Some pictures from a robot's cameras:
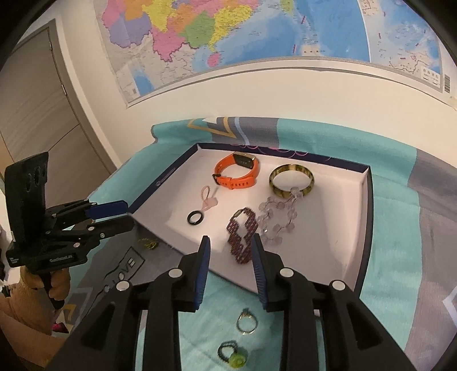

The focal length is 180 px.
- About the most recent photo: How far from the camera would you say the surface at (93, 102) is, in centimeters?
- 77.5 cm
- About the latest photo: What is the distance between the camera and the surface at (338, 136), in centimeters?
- 22.5 cm
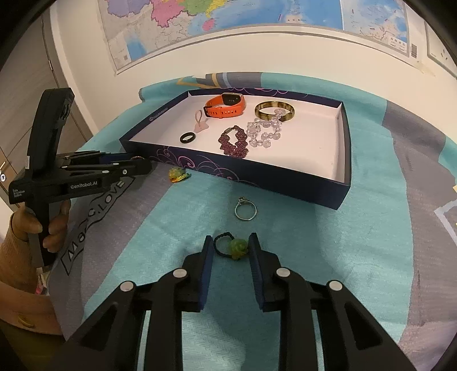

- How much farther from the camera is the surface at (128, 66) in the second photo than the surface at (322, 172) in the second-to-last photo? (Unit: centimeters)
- 21.3 cm
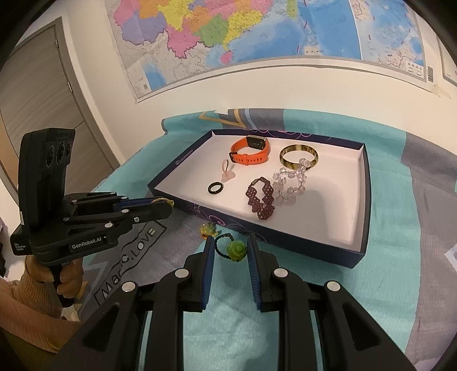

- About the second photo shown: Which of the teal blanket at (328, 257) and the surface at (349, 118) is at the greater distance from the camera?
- The surface at (349, 118)
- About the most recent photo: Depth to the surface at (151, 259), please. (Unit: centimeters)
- 19.6 cm
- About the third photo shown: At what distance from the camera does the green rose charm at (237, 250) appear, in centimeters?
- 11.9 cm
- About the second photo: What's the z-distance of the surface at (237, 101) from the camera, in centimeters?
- 26.3 cm
